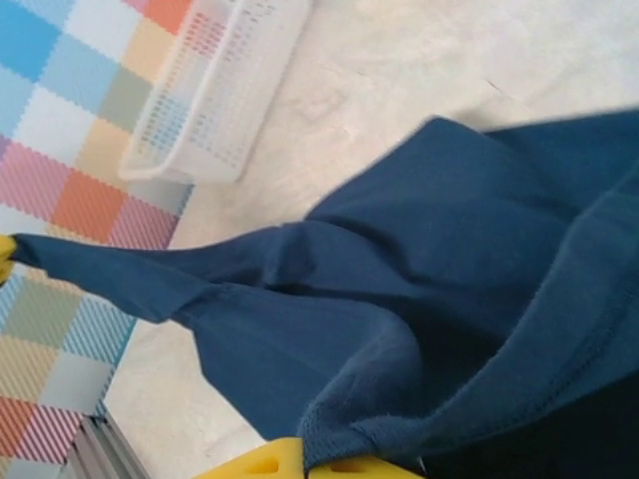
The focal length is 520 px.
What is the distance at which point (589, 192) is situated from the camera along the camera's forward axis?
292 millimetres

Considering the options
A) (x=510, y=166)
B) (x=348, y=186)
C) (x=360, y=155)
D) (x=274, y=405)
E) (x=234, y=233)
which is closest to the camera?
(x=510, y=166)

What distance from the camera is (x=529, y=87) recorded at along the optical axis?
0.377 m

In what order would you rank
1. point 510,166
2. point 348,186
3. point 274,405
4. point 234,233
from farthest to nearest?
point 234,233, point 348,186, point 274,405, point 510,166

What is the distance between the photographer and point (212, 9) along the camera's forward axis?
85.0cm

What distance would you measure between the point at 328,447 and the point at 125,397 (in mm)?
700

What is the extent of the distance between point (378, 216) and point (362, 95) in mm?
215

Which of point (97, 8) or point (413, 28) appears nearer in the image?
point (413, 28)

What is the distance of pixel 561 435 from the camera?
22.9 cm

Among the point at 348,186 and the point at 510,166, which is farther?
the point at 348,186

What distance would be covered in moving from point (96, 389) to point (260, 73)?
54.3 centimetres

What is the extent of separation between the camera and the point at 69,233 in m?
0.765

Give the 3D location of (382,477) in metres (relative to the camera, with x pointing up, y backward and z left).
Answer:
(-0.034, -0.073, -0.009)

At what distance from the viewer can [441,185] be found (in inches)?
13.67

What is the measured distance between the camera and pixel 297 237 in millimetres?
406

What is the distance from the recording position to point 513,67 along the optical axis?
39.6 centimetres

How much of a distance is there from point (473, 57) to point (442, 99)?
3.9cm

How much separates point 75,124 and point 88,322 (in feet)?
0.981

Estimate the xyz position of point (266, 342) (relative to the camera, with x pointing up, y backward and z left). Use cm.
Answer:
(-7.5, -37.3, 3.8)

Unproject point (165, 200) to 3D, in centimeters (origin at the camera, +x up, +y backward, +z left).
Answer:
(6.4, -84.7, 25.1)

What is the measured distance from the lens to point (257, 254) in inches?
17.20

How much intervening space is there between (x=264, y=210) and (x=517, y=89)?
12.18 inches

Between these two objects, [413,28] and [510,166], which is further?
[413,28]
